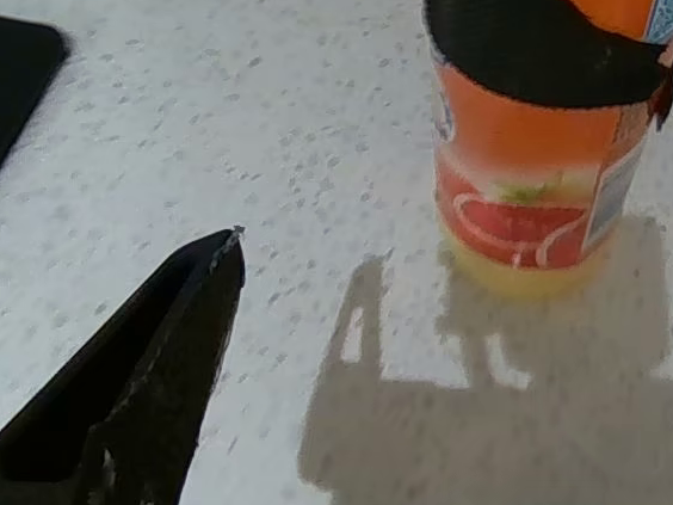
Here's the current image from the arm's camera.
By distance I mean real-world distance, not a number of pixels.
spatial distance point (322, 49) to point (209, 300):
195mm
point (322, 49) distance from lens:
291mm
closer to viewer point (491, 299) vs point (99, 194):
point (491, 299)
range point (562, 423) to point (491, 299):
44mm
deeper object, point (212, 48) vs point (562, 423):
point (212, 48)
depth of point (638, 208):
244mm
